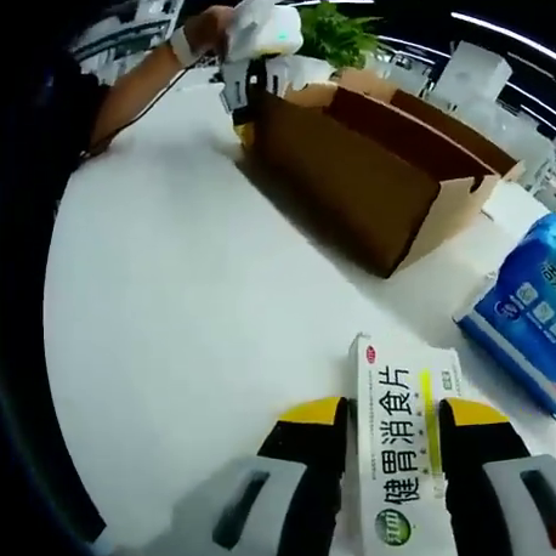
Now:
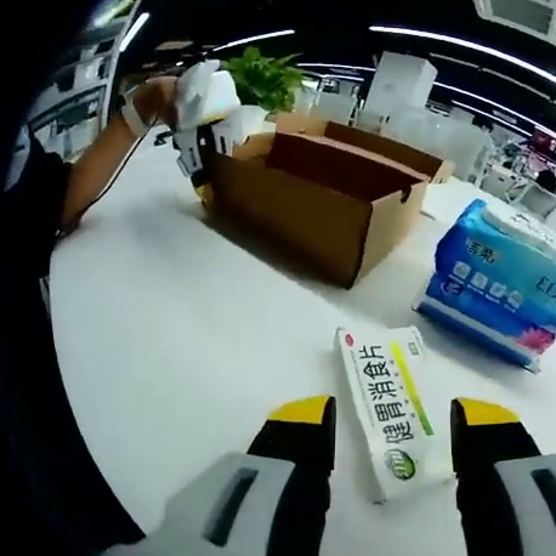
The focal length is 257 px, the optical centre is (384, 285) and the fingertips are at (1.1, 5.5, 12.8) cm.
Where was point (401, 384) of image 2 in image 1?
[421, 427]
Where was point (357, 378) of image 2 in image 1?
[369, 409]
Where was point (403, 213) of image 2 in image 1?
[468, 203]
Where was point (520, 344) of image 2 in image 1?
out of view
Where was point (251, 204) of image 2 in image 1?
[296, 155]
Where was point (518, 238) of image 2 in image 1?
out of view
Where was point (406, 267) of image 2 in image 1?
[453, 267]
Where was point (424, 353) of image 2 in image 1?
[458, 388]
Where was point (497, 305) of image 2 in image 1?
[552, 344]
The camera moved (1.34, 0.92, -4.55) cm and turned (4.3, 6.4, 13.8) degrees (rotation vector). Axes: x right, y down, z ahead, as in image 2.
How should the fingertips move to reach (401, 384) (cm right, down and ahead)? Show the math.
Match in image 1: (421, 427)
Lens distortion: too large to triangulate
Depth: about 15.3 cm
Right of the camera: about 1.1 cm
Down from the camera: about 6.2 cm
From the fingertips = (right, down, depth) - fingertips = (1.1, 6.2, 15.3) - (1.1, 5.5, 12.8) = (0.0, 0.7, 2.5) cm
Would closing now pinch that exact spot? no
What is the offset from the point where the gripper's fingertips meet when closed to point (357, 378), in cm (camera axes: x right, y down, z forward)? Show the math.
Match in image 1: (369, 409)
Lens distortion: small
With the camera's turn undone = (369, 409) rotated by (-4.3, -6.4, -13.8) degrees = (373, 438)
Shift in y = 438 - 378 = 60 px
Pixels from centre = 438 - 285 = 153 px
Depth = (focal length * move down - pixels from centre * move ahead) / shift = (257 * 0.92 - 153 * (-4.55)) / 60 = (236.44 - (-696.15)) / 60 = 932.59 / 60 = 15.5 cm
Right of the camera: about -1.7 cm
Down from the camera: about 5.9 cm
From the fingertips = (right, down, depth) - fingertips = (-1.7, 5.9, 15.5) - (1.1, 5.5, 12.8) = (-2.8, 0.4, 2.7) cm
Would closing now pinch that exact spot? no
